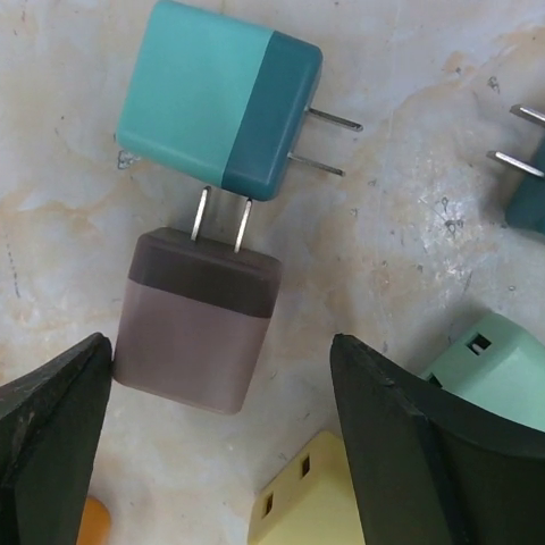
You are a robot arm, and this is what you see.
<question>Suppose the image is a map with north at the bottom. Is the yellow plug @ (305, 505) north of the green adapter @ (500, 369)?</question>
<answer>yes</answer>
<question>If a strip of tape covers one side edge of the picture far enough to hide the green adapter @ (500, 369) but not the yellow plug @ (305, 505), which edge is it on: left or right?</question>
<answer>right</answer>
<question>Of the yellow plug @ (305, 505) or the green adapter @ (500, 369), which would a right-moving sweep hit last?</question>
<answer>the green adapter</answer>
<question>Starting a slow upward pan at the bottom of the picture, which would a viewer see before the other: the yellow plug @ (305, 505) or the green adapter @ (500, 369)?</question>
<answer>the yellow plug</answer>
